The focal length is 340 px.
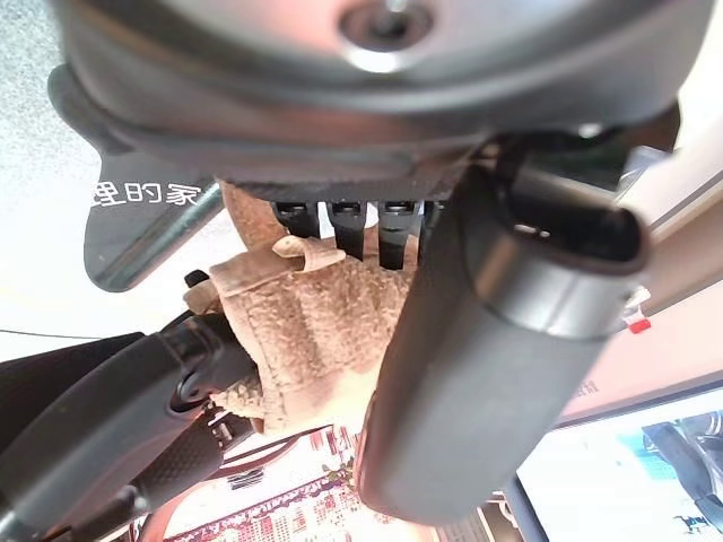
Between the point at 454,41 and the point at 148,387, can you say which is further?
the point at 148,387

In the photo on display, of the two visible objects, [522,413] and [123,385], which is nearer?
[522,413]

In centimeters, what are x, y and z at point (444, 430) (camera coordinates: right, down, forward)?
(1.4, 3.0, 7.1)

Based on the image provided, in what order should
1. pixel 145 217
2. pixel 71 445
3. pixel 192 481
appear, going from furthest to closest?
1. pixel 145 217
2. pixel 192 481
3. pixel 71 445

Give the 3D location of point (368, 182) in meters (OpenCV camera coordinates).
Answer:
(-0.002, -0.024, 0.078)

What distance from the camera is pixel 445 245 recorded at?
0.06 meters

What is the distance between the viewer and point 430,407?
0.227 feet

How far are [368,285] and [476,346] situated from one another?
79 millimetres

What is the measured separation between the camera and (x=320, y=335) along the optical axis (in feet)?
0.43

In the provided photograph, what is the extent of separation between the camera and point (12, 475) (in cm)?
9.5

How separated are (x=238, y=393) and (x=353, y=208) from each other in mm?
80

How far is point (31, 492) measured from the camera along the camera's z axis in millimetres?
94

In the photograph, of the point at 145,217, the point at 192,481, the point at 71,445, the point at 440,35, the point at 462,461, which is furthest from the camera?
the point at 145,217

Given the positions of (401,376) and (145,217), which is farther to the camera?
(145,217)

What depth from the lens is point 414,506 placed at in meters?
0.09

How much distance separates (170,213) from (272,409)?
0.902ft

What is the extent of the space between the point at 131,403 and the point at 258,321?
0.142 ft

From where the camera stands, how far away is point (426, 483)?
82 mm

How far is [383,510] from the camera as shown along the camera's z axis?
9.8 cm

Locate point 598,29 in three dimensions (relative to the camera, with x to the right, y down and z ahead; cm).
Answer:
(3.0, -3.5, 4.5)

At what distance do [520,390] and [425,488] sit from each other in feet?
0.13

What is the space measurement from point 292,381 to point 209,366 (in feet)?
0.09

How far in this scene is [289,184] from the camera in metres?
0.08
